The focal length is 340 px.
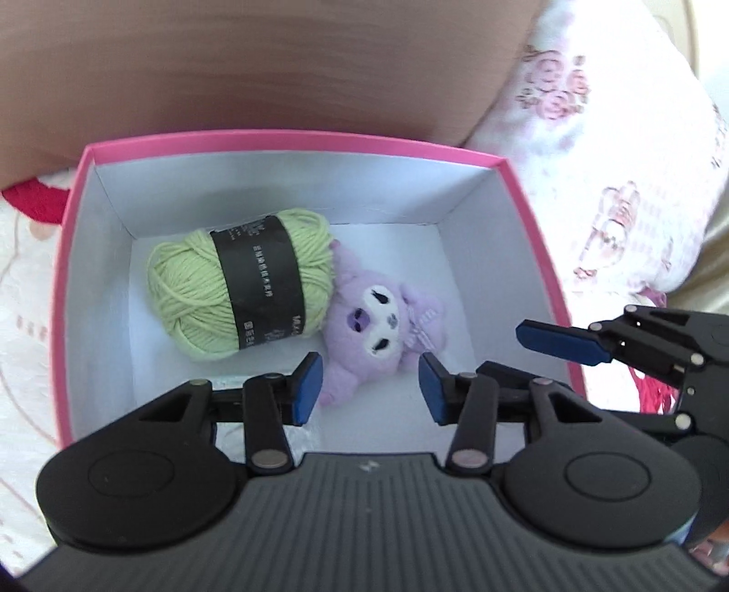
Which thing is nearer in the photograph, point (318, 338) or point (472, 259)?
point (318, 338)

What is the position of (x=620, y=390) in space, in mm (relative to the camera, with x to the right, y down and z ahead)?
(335, 144, 341)

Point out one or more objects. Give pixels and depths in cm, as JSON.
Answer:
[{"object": "green yarn ball", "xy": [237, 291], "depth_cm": 16.8}, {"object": "purple plush toy", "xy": [387, 328], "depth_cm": 22.5}, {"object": "pink box", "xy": [538, 237], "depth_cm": 21.7}]

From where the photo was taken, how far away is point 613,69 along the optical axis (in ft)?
0.718

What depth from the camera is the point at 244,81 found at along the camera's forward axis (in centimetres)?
19.5

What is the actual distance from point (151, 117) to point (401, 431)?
0.301m

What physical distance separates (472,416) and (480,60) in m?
0.267

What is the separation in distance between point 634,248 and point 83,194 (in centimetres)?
56.2

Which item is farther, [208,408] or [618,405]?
[618,405]

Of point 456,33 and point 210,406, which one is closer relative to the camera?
point 210,406

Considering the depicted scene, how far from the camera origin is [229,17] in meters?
0.156

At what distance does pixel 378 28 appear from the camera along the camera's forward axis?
0.608ft

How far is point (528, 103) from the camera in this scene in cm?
25.9

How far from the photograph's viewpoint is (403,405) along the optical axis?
0.249 m

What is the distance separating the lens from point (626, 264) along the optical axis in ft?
1.224

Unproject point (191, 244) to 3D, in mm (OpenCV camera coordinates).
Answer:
(-97, -20, 169)

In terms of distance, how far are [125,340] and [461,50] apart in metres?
0.322

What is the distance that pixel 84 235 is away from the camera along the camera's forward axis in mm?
128
